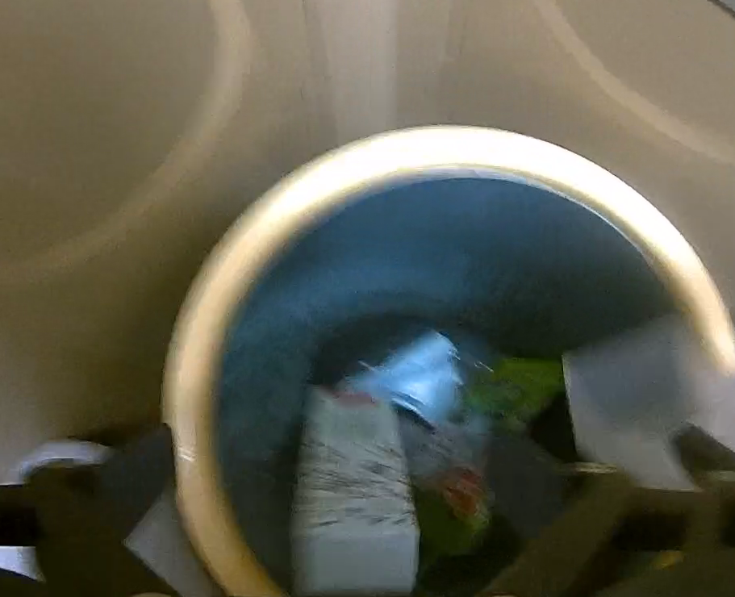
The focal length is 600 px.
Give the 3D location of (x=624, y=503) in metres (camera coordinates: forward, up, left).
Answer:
(0.085, -0.031, -0.040)

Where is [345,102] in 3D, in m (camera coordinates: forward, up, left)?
(0.354, 0.118, 0.013)

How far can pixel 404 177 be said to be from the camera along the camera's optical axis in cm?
30.4

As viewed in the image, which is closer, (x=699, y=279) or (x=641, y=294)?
(x=699, y=279)

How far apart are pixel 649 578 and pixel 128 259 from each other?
0.804ft

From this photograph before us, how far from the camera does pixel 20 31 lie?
0.439 ft

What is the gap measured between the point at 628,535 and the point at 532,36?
0.267 m

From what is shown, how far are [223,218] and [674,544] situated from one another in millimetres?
278

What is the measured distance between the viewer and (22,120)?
0.508 feet

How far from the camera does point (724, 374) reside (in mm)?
271

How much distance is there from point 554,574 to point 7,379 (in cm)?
23.1

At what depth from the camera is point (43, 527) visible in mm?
74

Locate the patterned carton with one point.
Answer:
(354, 503)

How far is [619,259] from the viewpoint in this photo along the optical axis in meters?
0.310

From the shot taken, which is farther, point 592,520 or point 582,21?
point 582,21

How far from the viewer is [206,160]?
26.5 cm

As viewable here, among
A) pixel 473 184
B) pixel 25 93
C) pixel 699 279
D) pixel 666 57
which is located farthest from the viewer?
pixel 473 184

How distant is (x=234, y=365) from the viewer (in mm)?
303

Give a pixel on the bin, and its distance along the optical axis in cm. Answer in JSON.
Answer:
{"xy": [217, 333], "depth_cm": 27.1}
